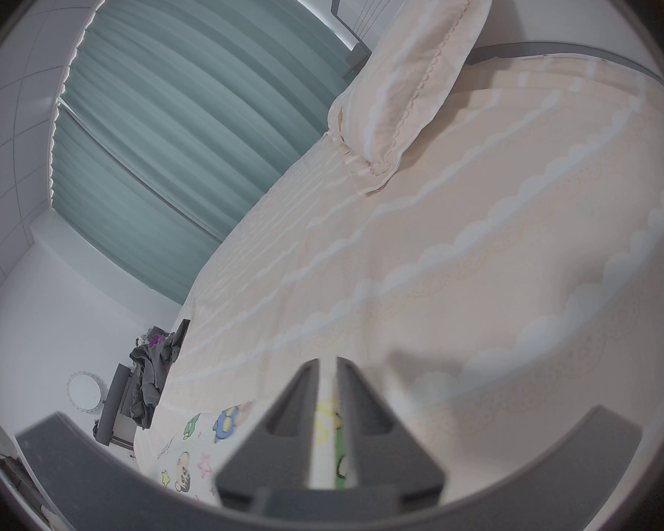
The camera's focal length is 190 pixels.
If you measured straight from the surface at [400, 410] to the surface at [285, 174] with a ruler, what would you get? A rough figure will do.
1061 millimetres

If you measured straight from the surface at [476, 368] to the surface at [239, 156] with a ruler, what would you get? A rough figure will do.
1556 millimetres

If you measured straight from the surface at [299, 263] to the surface at [396, 187] with a ruler, what would you get? A rough figure will do.
147 millimetres

does the surface at [400, 410] sit further than 50 millimetres away from the lens
Reply YES or NO.
YES

Say which is more distant from the camera: the surface at [396, 187] or the surface at [181, 195].
The surface at [181, 195]

